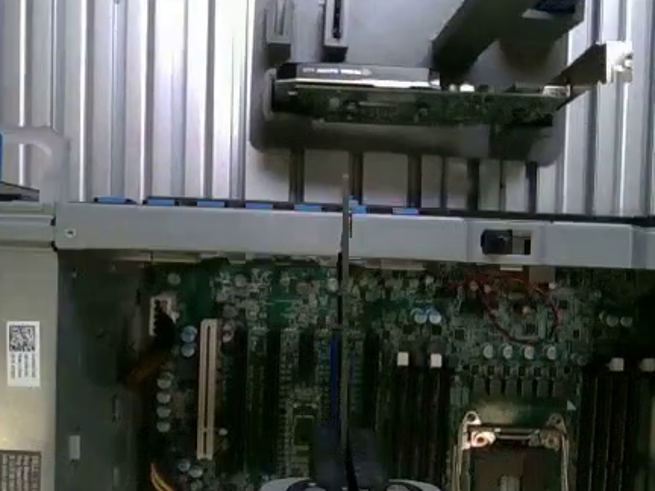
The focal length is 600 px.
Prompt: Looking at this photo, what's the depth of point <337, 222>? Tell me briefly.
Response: 23 cm.

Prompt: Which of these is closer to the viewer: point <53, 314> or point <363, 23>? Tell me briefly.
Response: Looks like point <53, 314>.

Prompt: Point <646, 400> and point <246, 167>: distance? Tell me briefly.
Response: approx 30 cm

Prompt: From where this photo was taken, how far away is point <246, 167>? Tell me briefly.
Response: That's 40 cm.

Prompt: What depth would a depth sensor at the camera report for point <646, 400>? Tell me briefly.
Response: Estimated at 39 cm.

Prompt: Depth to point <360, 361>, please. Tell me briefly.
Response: Close to 38 cm.

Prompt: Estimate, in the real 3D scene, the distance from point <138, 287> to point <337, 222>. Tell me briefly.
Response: 18 cm or so.

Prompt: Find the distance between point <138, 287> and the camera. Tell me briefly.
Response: Approximately 36 cm.

